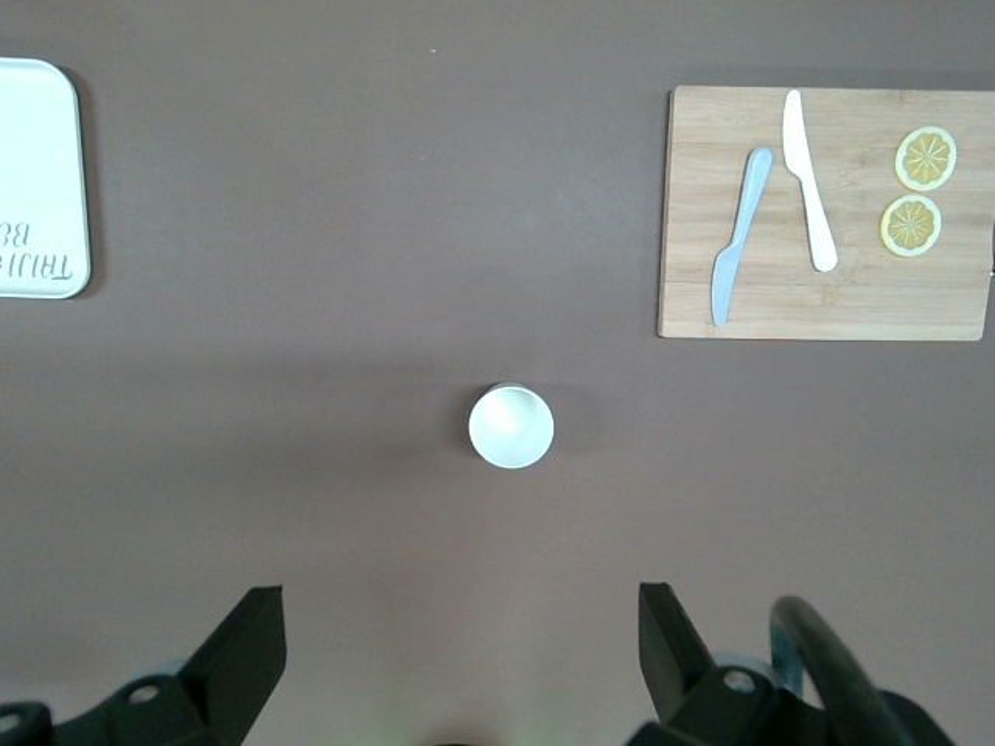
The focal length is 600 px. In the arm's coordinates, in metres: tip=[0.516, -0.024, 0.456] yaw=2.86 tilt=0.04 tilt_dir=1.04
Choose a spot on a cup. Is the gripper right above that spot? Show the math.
Cup: pixel (509, 418)
Spot straight below the gripper: (490, 363)
Offset right in the picture ≈ 0.017 m
Offset up in the picture ≈ -0.039 m
Picture right, in the arm's axes = (cos(yaw), sin(yaw)) = (cos(2.86), sin(2.86)) = (-0.961, 0.278)
Picture up, in the arm's axes = (-sin(yaw), cos(yaw)) = (-0.278, -0.961)
Move = offset right × picture right + offset up × picture up = 0.017 × (-0.961, 0.278) + (-0.039) × (-0.278, -0.961) = (-0.005, 0.042) m
New position = tip + move = (0.516, -0.024) + (-0.005, 0.042) = (0.511, 0.018) m
Distance to move = √((-0.005)² + 0.042²) = 0.042 m
Lined up (within 0.02 m)? 0.042 ≥ 0.02, so no
